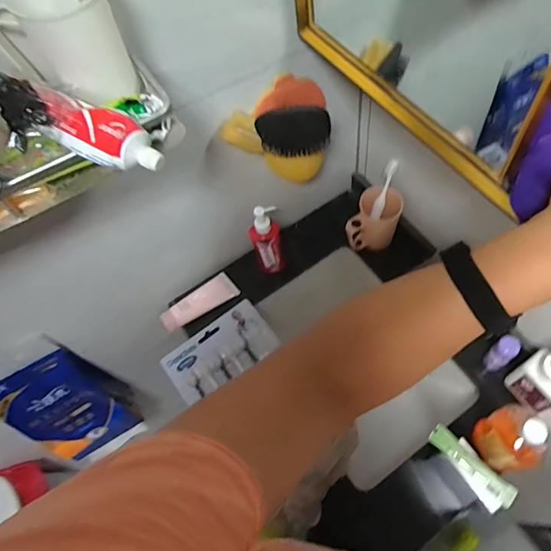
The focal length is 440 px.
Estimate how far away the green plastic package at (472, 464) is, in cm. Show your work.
Opposite edges: (431, 432), (510, 507)
Physical span ≈ 13.9 cm
Span in pixels = √((510 - 431)² + (507 - 432)²) = 109 px
Distance from the camera = focal length · physical span / span in pixels = 440 · 13.9 / 109 = 56.1 cm
